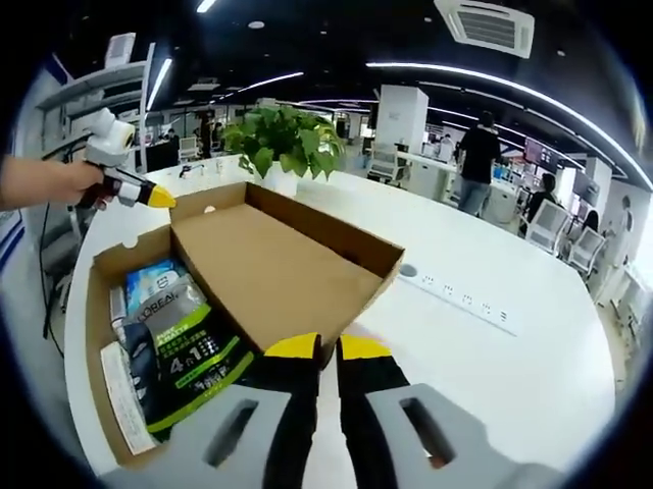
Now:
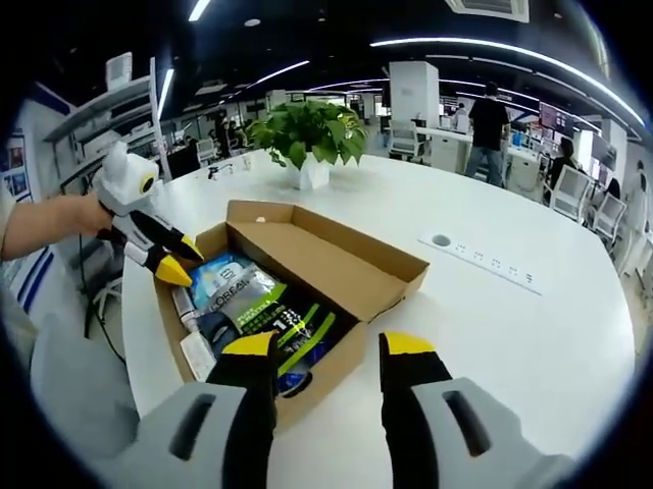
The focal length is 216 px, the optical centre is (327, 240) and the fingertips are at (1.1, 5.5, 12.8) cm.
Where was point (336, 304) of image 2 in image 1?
[254, 342]
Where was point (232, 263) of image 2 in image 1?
[170, 271]
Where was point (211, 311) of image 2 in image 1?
[137, 322]
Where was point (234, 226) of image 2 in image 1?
[175, 230]
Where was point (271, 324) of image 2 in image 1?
[187, 351]
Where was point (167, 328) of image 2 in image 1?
[88, 333]
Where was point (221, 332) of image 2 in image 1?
[141, 348]
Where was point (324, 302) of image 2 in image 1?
[243, 337]
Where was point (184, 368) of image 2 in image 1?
[96, 379]
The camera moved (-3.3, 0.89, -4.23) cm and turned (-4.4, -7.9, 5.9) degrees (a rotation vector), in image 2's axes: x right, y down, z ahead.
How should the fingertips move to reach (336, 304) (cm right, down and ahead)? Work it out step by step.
Match in image 1: (254, 342)
Lens distortion: too large to triangulate
Depth by eye: about 18.8 cm
Right of the camera = (x - centre x) * depth / focal length = (336 - 327) * 18.8 / 216 = 0.8 cm
Down from the camera = (y - centre y) * depth / focal length = (304 - 240) * 18.8 / 216 = 5.6 cm
From the fingertips = (right, down, depth) - fingertips = (0.8, 5.6, 18.8) - (1.1, 5.5, 12.8) = (-0.3, 0.1, 6.0) cm
Between the fingers? no
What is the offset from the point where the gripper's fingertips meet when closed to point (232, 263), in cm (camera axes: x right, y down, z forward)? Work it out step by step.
Match in image 1: (170, 271)
Lens distortion: too large to triangulate
Depth by eye: about 33.4 cm
Right of the camera: about -15.9 cm
Down from the camera: about 3.7 cm
From the fingertips = (right, down, depth) - fingertips = (-15.9, 3.7, 33.4) - (1.1, 5.5, 12.8) = (-17.0, -1.8, 20.6) cm
Between the fingers? no
